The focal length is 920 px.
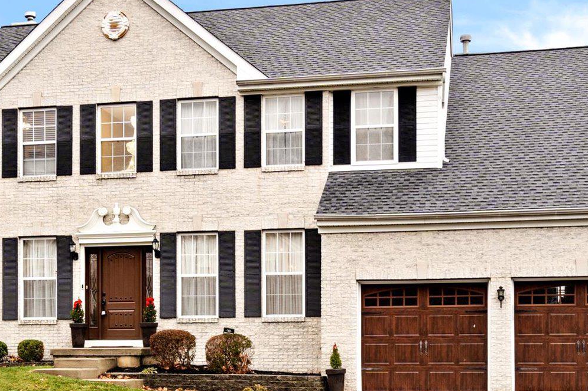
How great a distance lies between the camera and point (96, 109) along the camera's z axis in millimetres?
22738

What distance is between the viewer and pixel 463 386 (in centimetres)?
1920

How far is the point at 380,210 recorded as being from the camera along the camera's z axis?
19.5 m

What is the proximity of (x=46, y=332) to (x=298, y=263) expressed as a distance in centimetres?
652

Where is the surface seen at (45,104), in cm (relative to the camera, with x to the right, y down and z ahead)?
(-622, -229, 2300)

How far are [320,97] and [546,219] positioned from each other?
19.9 ft

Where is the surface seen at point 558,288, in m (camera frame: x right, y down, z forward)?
(5.54, 1.94, 19.17)

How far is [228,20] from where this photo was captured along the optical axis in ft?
85.6

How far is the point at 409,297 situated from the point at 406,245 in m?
1.17

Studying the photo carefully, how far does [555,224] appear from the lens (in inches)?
744

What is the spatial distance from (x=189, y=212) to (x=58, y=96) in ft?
14.9

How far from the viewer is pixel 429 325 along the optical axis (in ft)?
64.2

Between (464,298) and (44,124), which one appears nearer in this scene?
(464,298)

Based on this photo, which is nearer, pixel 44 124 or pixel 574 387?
pixel 574 387

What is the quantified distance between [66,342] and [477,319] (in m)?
9.85

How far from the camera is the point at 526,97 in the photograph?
24.0 meters

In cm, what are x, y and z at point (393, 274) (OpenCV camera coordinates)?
(212, 168, 1947)

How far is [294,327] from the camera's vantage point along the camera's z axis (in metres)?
21.0

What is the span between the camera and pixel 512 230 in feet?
62.8

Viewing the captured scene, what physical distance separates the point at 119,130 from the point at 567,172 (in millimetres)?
10675

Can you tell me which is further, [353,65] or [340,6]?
[340,6]
